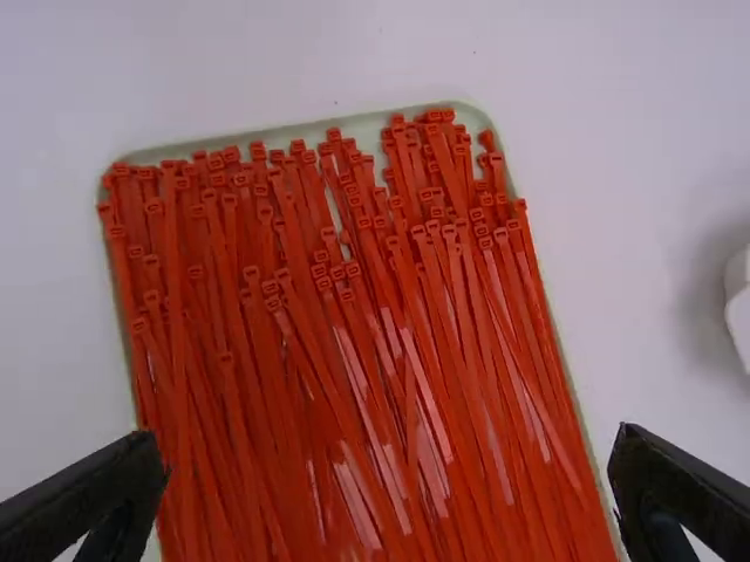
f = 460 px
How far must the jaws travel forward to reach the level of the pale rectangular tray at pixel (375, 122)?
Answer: 261 mm
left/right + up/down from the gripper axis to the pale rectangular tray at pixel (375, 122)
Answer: left: 7 mm and up: 35 mm
